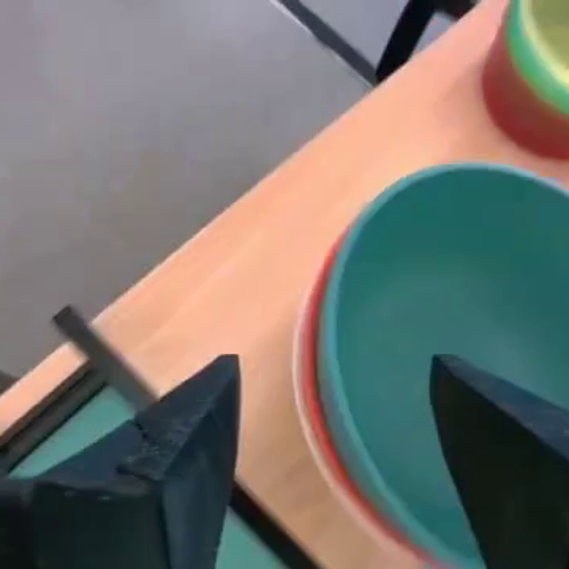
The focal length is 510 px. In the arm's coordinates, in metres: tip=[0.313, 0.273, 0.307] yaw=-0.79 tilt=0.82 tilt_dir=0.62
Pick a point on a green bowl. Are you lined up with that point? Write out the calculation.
Green bowl: pixel (487, 274)
Going straight down, the gripper lands at: (262, 467)
Gap right in the image: about 0.094 m
Gap up in the image: about 0.078 m
Image right, in the arm's axes = (cos(yaw), sin(yaw)) = (cos(-0.79), sin(-0.79)) = (0.704, -0.710)
Image up, in the arm's axes = (-sin(yaw), cos(yaw)) = (0.710, 0.704)
Move = gap right * image right + gap up * image up = 0.094 * (0.704, -0.710) + 0.078 * (0.710, 0.704) = (0.122, -0.012) m
New position = tip + move = (0.313, 0.273) + (0.122, -0.012) = (0.435, 0.261) m
Length of the move = sqrt(0.122^2 + (-0.012)^2) = 0.123 m
Lined up (within 0.02 m)? 0.123 >= 0.02, so no
